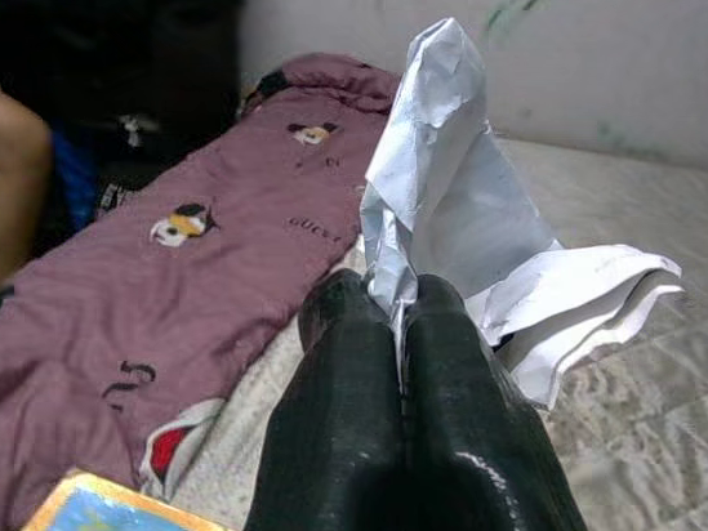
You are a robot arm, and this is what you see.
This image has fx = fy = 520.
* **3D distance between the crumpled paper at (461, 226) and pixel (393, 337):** 6.3 cm
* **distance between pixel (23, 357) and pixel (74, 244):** 30.6 cm
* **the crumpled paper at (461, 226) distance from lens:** 13.2 cm
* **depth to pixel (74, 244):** 80.6 cm
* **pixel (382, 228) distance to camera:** 9.4 cm
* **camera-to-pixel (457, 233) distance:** 13.2 cm
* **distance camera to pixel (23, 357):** 54.2 cm
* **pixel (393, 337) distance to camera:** 7.7 cm
